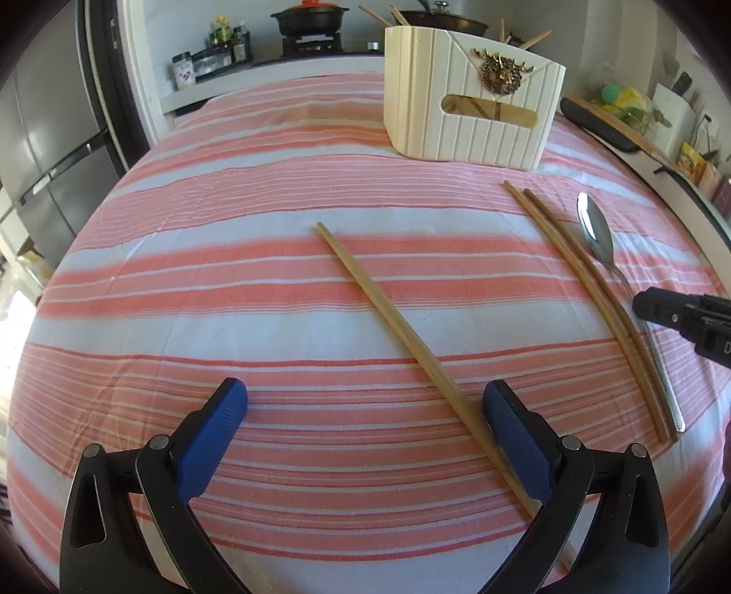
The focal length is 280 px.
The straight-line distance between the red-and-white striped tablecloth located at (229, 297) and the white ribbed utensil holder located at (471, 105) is 23.1 centimeters.
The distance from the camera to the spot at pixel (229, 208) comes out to 18.5 centimeters.
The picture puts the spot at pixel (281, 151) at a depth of 23.6 centimeters.
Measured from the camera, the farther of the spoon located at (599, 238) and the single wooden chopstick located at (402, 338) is the spoon.
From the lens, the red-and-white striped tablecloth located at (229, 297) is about 13.7 centimeters away.
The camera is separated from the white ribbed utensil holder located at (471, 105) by 18.0 centimeters.
